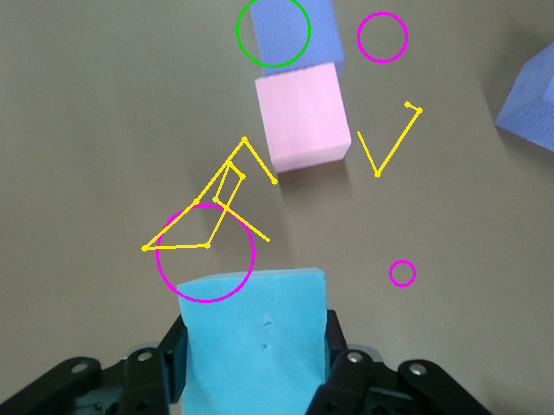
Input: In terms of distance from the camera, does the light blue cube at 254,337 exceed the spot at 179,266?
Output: No.
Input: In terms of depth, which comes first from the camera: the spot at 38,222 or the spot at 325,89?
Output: The spot at 325,89.
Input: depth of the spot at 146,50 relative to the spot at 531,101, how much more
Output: 7 centimetres.
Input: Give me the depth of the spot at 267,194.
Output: 30 centimetres.
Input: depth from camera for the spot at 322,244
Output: 30 centimetres.
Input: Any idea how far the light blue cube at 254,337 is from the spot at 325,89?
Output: 18 centimetres.
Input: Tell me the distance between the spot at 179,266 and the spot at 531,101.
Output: 31 centimetres.
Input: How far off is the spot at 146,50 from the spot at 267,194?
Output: 18 centimetres.
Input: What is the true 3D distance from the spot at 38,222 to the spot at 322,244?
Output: 27 centimetres.
